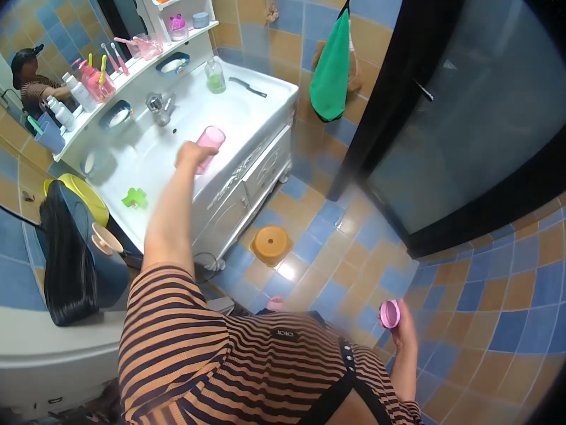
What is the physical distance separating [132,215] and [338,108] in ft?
2.62

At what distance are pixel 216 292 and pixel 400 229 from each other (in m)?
1.16

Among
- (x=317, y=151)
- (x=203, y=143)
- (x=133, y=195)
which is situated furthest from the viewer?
(x=317, y=151)

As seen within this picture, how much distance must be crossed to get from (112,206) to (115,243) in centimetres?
41.5

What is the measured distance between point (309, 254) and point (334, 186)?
1.413 ft

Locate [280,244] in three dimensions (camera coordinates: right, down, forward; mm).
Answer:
(-13, 174, 1180)

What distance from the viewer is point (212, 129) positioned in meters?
0.52

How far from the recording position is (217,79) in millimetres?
737

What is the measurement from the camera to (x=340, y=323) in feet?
3.85

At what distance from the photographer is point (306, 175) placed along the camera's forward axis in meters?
1.39

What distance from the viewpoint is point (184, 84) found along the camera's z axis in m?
0.72

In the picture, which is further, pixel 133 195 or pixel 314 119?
pixel 314 119

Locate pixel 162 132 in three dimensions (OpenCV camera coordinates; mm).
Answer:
(-473, -322, 733)

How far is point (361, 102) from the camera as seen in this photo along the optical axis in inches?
26.77

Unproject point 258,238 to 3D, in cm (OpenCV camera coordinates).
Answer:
(-13.2, 14.5, 119.3)

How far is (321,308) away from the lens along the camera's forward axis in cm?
120.9

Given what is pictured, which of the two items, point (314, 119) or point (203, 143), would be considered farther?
point (314, 119)

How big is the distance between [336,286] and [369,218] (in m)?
0.47

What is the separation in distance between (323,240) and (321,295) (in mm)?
334

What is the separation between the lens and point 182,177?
361 millimetres

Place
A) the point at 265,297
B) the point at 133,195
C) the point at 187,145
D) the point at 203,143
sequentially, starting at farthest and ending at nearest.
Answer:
the point at 265,297 > the point at 133,195 > the point at 203,143 > the point at 187,145

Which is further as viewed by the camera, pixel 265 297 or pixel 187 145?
pixel 265 297

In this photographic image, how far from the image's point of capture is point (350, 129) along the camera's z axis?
81.2 cm
